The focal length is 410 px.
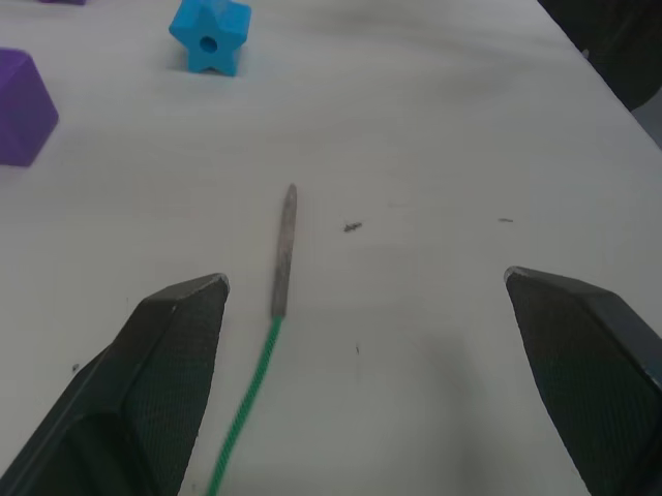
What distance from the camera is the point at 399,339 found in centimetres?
12.3

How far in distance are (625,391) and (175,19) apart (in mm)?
208

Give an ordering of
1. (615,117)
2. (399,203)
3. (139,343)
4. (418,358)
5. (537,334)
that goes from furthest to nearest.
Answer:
(615,117) → (399,203) → (418,358) → (537,334) → (139,343)

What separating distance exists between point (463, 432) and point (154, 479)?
76mm

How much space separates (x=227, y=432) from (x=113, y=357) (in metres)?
0.050

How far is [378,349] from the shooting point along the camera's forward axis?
12.0 cm

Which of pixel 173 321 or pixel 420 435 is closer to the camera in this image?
pixel 173 321

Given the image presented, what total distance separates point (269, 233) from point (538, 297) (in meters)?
0.088

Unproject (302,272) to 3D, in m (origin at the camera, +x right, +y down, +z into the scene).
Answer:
(-0.009, 0.008, 0.134)

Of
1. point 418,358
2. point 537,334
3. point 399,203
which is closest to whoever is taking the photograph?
point 537,334

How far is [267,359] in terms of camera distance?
0.372 ft

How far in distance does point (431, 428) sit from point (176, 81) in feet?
0.607

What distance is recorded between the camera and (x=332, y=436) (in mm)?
104

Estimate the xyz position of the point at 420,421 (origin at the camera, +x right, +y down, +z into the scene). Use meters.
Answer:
(0.024, 0.046, 0.107)

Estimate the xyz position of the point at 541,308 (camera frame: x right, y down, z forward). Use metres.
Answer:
(0.044, 0.013, 0.084)

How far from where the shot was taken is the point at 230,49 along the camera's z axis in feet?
0.610

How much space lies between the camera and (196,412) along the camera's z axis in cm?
8.0

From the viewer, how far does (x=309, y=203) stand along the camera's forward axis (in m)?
0.154

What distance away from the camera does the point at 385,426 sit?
10.6 cm

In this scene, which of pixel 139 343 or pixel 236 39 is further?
pixel 236 39

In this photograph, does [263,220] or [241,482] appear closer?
[241,482]

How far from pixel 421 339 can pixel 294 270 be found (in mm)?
46

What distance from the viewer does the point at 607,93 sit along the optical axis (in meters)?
0.236
